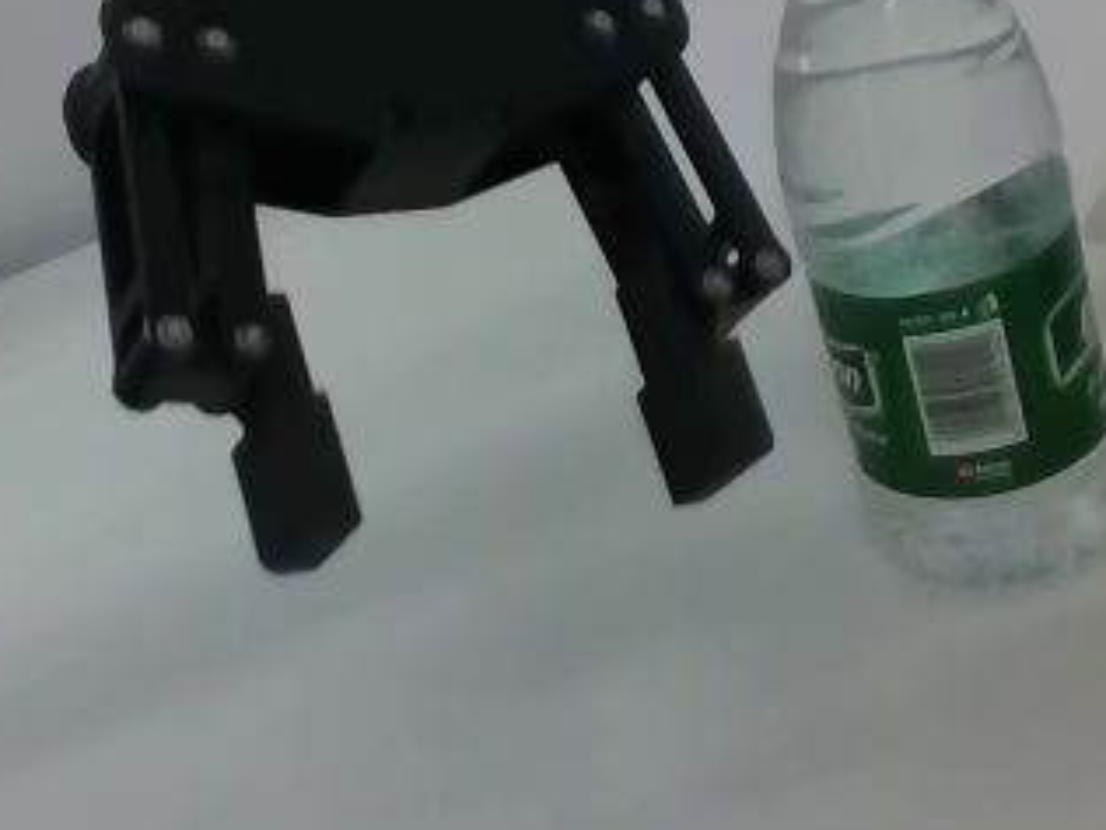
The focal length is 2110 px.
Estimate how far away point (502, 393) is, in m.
0.653
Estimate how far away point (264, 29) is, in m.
0.321
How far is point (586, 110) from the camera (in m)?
0.346
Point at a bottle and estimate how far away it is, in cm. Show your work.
Pixel: (939, 232)
Opposite edges: (792, 225), (1064, 157)
Span in pixels = √((1064 - 792)² + (225 - 157)²) = 280 px
True span ≈ 5.8 cm
Distance = focal length · true span / span in pixels = 2110 · 5.8 / 280 = 43.7 cm
